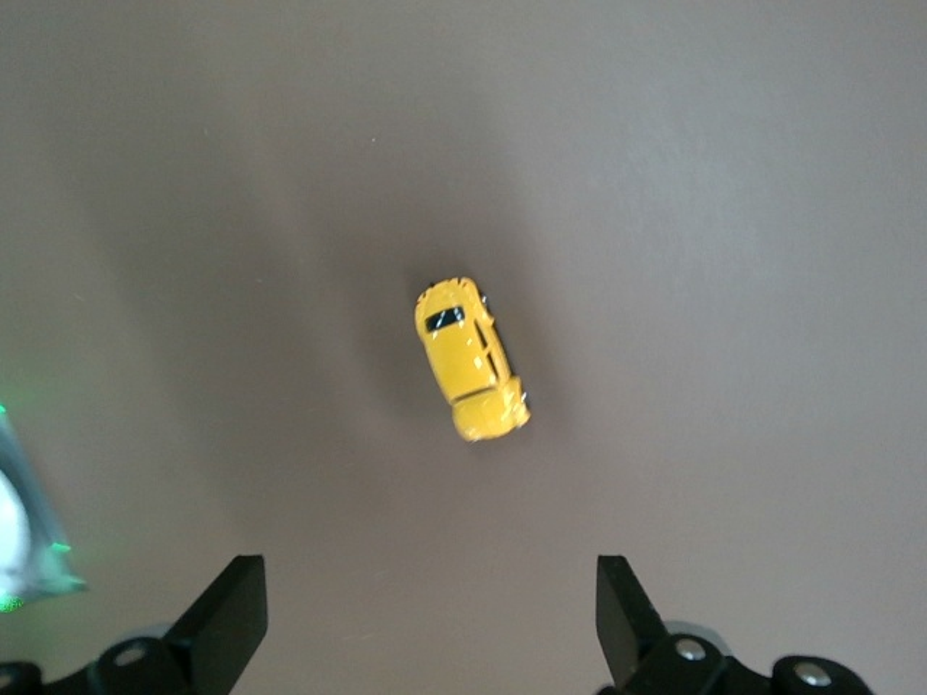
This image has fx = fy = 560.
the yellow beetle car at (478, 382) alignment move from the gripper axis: right by 0.6 in, up by 1.1 in
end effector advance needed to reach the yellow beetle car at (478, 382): 7.0 in
